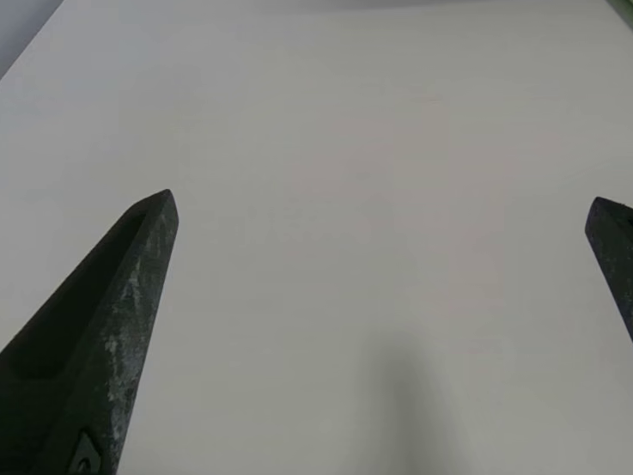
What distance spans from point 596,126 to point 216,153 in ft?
0.652

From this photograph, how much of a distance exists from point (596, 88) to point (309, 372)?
0.231 metres

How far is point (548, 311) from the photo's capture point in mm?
204

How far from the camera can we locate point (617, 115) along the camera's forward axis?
0.282 m

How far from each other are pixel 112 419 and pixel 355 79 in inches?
11.02

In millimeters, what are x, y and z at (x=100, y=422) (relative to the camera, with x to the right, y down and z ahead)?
(-31, 27, 82)

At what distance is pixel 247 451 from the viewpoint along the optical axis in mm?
181

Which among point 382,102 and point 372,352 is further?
point 382,102

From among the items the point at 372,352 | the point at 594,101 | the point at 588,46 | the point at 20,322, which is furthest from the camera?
the point at 588,46

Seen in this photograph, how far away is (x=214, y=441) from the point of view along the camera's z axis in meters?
0.184

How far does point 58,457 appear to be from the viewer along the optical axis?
0.070 m

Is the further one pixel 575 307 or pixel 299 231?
pixel 299 231

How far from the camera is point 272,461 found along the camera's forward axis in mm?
177

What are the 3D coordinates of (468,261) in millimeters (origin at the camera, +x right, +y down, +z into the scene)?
(63, 10, 225)

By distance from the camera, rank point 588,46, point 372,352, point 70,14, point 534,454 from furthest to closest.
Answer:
point 70,14, point 588,46, point 372,352, point 534,454

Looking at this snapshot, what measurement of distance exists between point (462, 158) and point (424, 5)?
0.584ft

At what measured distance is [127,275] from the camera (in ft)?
0.313

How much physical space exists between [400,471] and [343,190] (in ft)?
0.438

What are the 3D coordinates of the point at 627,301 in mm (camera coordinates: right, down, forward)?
(62, 13, 107)

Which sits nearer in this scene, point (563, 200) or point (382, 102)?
point (563, 200)

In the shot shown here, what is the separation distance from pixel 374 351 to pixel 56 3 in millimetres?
433

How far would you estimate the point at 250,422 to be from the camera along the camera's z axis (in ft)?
0.616

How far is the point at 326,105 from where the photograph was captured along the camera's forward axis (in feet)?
1.037
